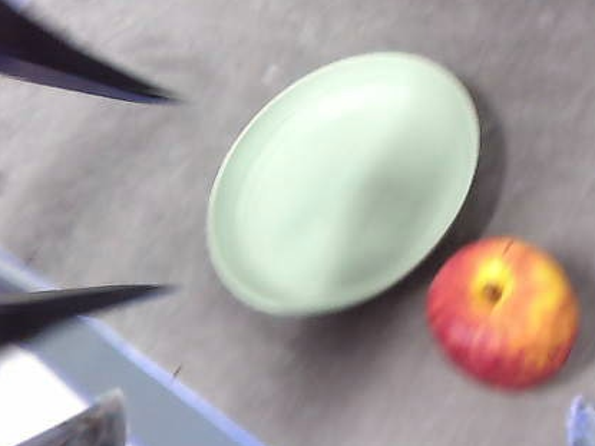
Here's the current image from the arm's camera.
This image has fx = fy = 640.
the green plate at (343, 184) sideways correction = Left by 0.6 centimetres.
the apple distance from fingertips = 18.5 centimetres.
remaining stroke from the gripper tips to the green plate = 34.2 centimetres.
